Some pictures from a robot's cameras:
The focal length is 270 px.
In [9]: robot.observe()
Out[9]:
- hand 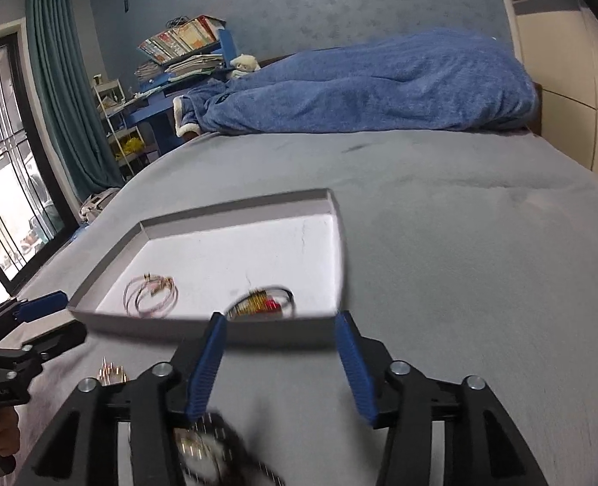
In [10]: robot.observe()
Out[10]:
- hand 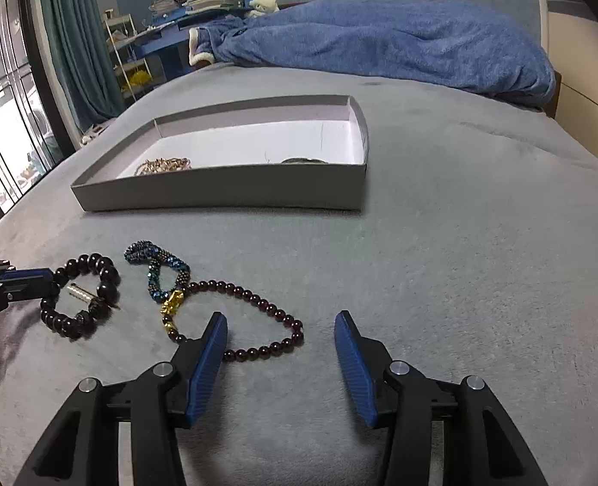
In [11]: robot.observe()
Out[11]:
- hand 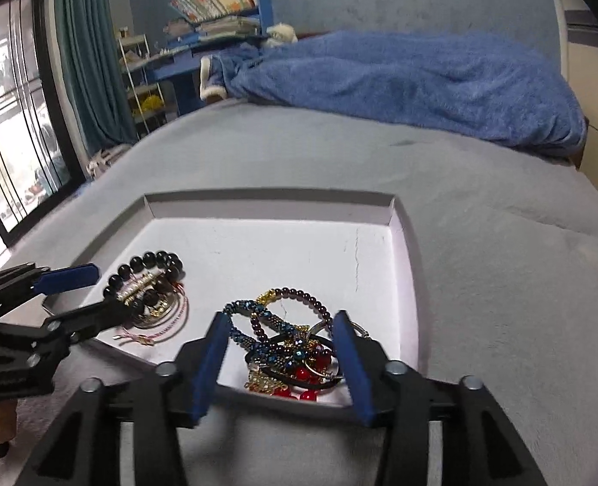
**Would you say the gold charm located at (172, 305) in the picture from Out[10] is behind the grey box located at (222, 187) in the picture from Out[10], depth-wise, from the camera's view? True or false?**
false

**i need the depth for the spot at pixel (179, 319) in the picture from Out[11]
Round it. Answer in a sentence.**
The depth is 0.2 metres.

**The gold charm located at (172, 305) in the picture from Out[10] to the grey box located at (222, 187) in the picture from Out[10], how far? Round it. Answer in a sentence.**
It's about 0.1 metres.

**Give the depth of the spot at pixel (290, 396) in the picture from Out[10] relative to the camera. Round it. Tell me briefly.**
Around 0.1 metres.

